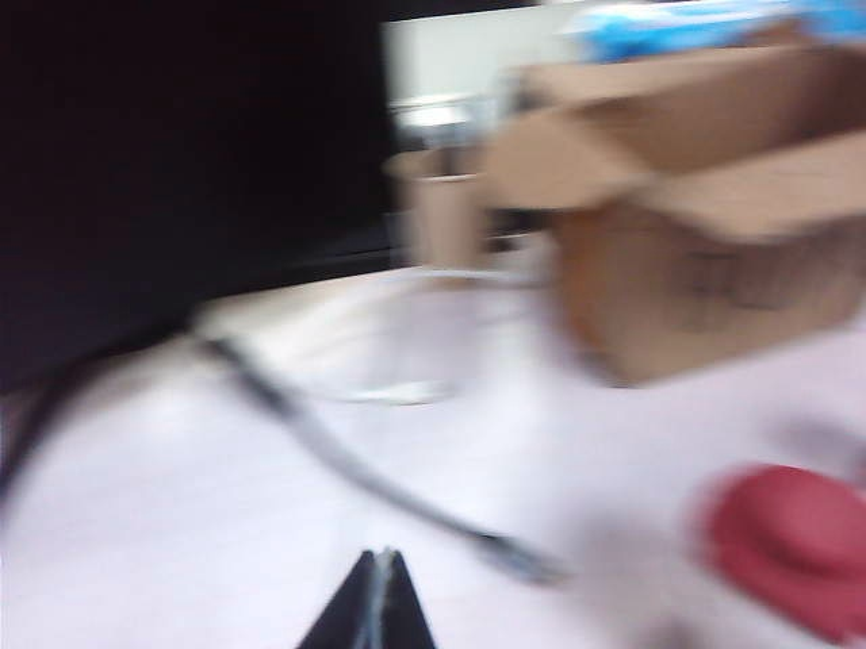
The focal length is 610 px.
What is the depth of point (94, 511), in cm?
30.5
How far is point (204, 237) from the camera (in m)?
0.369
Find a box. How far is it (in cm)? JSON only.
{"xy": [698, 176], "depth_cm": 26.7}
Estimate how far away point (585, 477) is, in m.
0.298
